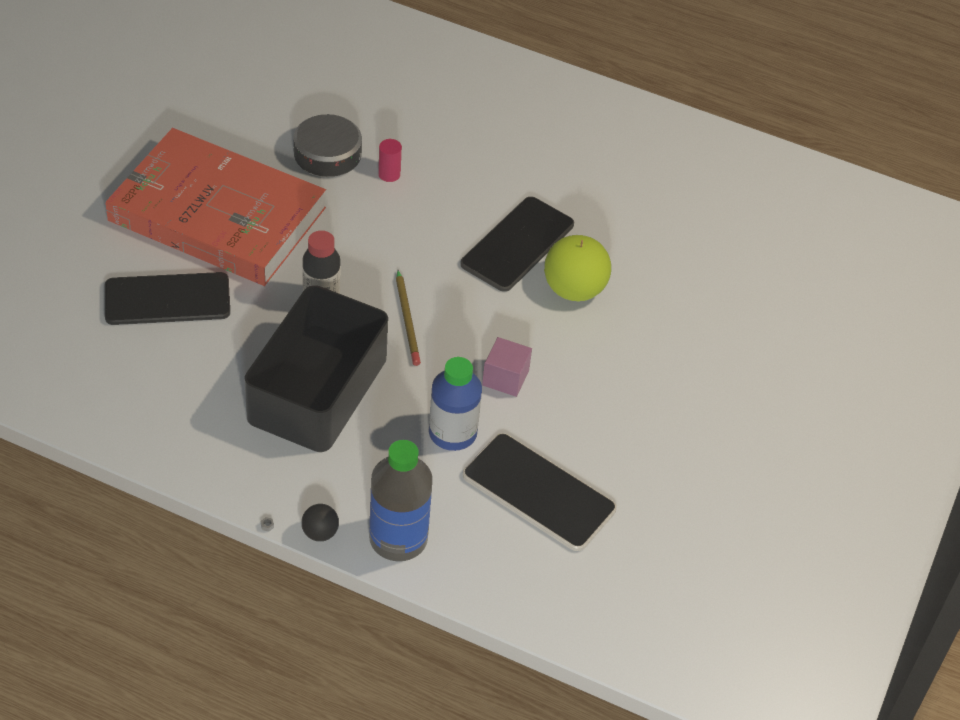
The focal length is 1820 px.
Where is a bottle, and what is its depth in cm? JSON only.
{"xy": [455, 405], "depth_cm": 195.1}
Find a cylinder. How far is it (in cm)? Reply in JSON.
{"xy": [389, 160], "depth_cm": 224.2}
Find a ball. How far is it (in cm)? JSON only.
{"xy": [320, 522], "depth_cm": 189.5}
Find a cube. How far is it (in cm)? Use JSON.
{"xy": [507, 366], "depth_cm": 203.8}
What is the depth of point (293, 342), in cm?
207.7
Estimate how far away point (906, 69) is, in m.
3.457
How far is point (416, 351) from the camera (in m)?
2.087
